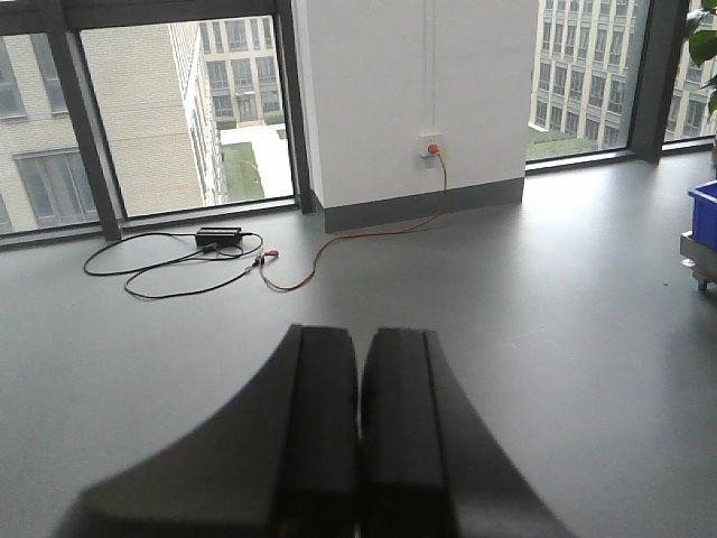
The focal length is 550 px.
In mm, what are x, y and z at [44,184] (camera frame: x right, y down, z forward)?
(-1266, -237, 2284)

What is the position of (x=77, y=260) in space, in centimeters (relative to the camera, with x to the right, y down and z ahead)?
(-106.2, 7.4, 215.1)

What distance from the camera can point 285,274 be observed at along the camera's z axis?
1.96m

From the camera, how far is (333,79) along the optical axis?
6.646ft

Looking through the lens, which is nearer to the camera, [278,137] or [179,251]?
[179,251]

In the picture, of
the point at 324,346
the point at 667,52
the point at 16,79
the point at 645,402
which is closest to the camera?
the point at 324,346

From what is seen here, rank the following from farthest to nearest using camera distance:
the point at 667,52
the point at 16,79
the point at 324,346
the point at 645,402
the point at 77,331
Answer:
the point at 667,52 → the point at 16,79 → the point at 77,331 → the point at 645,402 → the point at 324,346

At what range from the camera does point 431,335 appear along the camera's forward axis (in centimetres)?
12.2

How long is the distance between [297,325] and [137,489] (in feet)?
0.20

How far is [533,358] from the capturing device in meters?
1.47

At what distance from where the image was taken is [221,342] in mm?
1614

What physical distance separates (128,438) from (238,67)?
60.65 inches

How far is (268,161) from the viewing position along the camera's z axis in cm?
245.6

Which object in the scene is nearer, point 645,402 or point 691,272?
point 645,402

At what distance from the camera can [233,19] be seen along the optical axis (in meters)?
2.19

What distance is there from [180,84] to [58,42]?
452 millimetres

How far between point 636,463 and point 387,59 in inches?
59.79

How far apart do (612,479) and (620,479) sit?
0.048 ft

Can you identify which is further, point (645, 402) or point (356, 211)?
point (356, 211)

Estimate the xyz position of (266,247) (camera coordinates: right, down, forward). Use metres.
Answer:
(-0.329, 0.021, 2.157)

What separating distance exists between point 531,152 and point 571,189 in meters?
0.32

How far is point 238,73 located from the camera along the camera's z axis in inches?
90.05

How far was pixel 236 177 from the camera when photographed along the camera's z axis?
8.052 feet
